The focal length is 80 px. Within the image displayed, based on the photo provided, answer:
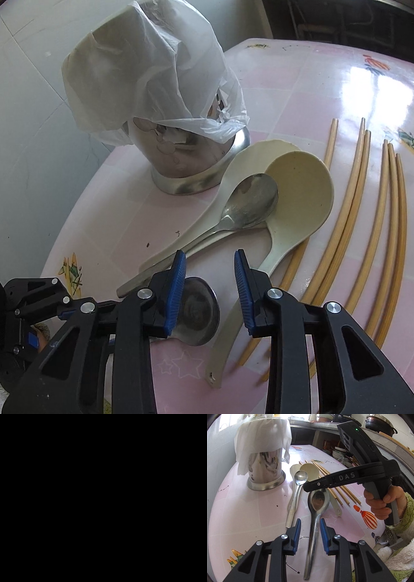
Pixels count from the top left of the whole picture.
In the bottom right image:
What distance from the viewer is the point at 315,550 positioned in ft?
0.370

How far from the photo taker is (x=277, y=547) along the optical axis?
58 millimetres

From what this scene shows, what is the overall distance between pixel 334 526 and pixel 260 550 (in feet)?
0.442

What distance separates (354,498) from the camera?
0.732 feet

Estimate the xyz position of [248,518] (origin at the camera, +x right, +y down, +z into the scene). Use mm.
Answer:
(-117, 37, 122)

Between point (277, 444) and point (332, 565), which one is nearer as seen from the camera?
point (332, 565)

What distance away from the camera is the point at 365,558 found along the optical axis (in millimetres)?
39

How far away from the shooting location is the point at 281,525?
5.18 inches

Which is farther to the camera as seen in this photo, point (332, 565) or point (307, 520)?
point (307, 520)

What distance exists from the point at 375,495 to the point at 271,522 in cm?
19.0

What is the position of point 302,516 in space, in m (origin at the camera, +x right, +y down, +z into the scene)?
(-0.014, 0.035, 0.154)

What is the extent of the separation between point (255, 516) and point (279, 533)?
0.192ft

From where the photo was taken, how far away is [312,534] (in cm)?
12.8

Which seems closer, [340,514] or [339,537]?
[339,537]

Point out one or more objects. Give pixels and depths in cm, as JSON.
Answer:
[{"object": "big spoon", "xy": [316, 510], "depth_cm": 13.6}]

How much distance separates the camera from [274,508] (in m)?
0.152

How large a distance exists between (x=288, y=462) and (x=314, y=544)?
18.8 centimetres

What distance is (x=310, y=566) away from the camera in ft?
0.300
